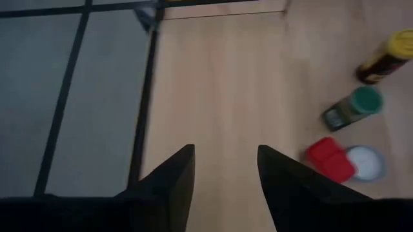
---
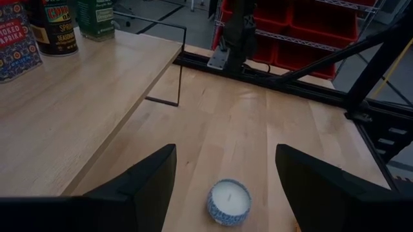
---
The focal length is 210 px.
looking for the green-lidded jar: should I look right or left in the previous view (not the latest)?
Right.
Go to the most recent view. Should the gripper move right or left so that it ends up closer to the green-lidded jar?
Left.
